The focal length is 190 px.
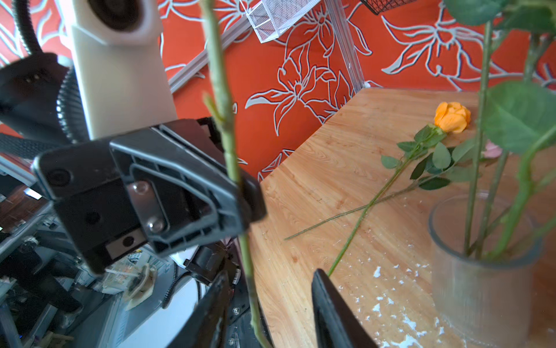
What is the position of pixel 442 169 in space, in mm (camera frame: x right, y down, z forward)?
(341, 3, 388)

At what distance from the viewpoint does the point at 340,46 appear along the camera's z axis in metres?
0.751

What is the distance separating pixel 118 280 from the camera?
729mm

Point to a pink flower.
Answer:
(491,149)

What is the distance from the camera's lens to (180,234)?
0.316 feet

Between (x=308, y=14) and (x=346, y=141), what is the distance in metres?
0.433

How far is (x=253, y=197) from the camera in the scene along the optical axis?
0.070 meters

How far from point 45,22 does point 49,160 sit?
2.131 ft

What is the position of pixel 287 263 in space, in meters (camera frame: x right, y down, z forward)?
(0.038, 0.213, 0.463)

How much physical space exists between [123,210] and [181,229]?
0.129ft

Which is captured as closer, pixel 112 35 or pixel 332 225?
pixel 112 35

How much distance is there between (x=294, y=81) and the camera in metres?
0.734

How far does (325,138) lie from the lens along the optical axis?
28.07 inches

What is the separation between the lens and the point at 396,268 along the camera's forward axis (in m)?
0.339

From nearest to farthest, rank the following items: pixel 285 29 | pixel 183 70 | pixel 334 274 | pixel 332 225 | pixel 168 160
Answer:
pixel 168 160
pixel 334 274
pixel 332 225
pixel 285 29
pixel 183 70

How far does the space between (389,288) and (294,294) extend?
0.180 m

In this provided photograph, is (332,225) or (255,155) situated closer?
(332,225)

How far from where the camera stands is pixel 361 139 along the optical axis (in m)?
0.601
